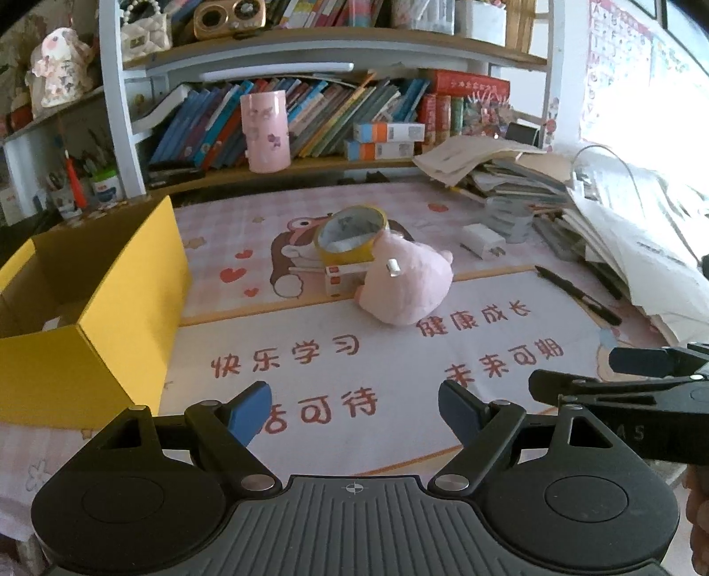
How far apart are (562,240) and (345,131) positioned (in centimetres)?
47.8

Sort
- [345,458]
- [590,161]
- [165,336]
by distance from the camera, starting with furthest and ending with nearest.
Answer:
[590,161], [165,336], [345,458]

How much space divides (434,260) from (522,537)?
10.24 inches

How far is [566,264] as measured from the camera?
1.331 feet

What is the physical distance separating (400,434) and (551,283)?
0.936 ft

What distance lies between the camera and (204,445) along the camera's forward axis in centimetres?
7.3

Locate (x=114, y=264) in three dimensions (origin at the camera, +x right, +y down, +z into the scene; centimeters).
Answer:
(-17.4, -3.0, 19.0)

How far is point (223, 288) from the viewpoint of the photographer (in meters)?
0.36

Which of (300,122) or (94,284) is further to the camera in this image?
(300,122)

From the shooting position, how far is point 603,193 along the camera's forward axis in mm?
801

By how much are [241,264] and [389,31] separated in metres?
0.50

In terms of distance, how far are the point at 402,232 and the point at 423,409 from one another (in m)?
0.29

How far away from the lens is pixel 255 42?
455 mm

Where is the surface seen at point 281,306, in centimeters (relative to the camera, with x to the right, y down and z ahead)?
(-7.8, 0.1, 33.4)

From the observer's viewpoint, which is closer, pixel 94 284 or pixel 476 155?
pixel 94 284

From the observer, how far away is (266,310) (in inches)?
12.97

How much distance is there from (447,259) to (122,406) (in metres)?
0.32

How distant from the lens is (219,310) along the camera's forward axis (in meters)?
0.33

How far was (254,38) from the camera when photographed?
0.42 meters

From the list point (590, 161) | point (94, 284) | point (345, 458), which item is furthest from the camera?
point (590, 161)

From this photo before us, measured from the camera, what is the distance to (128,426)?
7.4 centimetres

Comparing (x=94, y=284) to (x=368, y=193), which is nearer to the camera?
(x=94, y=284)

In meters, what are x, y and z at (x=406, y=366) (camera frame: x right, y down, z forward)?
(0.041, 0.051, 0.274)
